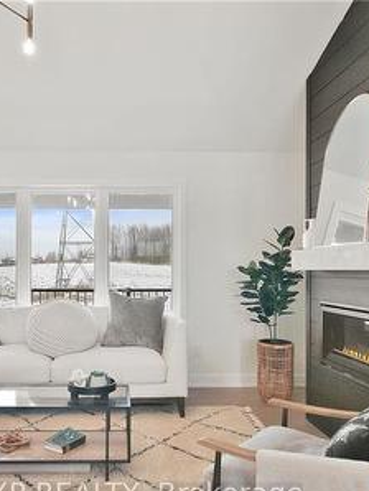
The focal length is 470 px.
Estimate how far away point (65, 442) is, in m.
2.739
